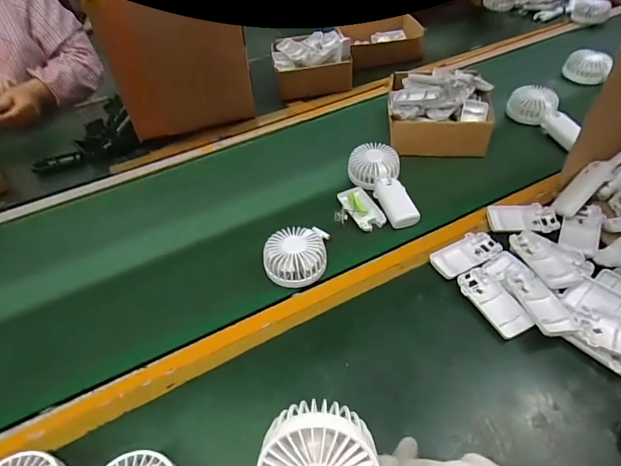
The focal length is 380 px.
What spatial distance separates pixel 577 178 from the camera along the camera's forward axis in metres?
0.552

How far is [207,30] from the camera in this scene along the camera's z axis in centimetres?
73.8

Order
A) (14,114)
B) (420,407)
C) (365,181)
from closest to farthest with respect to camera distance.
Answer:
(420,407)
(365,181)
(14,114)

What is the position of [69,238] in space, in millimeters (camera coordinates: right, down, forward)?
(-442, 11, 699)

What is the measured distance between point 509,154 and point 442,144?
0.126 meters

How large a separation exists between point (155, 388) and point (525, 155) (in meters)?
0.697

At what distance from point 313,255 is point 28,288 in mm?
569

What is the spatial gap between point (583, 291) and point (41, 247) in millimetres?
855

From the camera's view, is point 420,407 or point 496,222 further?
point 496,222

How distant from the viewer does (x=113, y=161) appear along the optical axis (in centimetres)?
77.9

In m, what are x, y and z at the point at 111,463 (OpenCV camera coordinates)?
(-0.184, 0.213, 0.351)

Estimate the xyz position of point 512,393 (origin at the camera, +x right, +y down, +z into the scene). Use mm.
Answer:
(220, 174, 414)

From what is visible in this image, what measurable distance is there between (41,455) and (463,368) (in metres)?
0.443

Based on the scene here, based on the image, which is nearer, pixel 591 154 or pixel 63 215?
pixel 591 154

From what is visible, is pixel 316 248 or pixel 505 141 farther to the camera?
pixel 505 141

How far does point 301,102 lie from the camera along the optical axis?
2.973 ft

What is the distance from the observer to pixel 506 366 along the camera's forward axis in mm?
432

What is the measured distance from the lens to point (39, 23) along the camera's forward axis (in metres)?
0.944

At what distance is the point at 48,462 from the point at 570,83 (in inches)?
43.18

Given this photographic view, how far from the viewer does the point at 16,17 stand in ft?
2.990

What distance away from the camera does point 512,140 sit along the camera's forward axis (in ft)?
2.405

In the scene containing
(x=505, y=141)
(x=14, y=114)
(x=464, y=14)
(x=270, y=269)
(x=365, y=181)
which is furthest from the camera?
(x=464, y=14)

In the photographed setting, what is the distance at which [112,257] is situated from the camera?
0.727m
